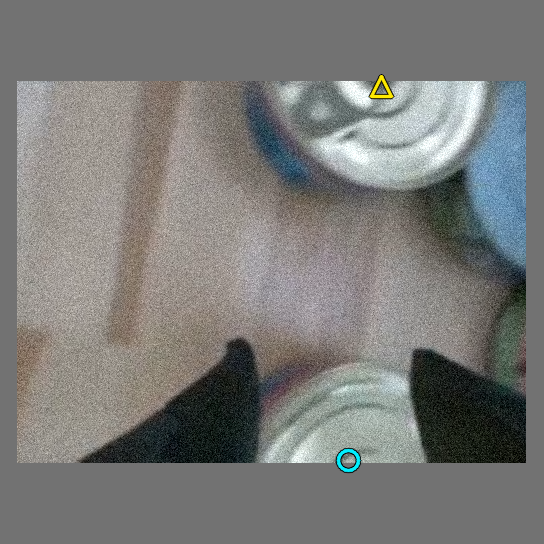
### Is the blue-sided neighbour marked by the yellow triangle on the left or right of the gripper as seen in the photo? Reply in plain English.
The answer is right.

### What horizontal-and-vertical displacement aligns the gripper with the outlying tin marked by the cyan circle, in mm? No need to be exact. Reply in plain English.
7 mm right and 51 mm down in the gripper's own frame.

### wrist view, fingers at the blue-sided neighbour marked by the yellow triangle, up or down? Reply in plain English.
Nudge it up.

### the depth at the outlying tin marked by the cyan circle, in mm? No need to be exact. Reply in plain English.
154 mm or so.

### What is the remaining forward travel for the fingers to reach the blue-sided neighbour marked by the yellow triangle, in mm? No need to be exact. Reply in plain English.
Roughly 72 mm ahead of the tips.

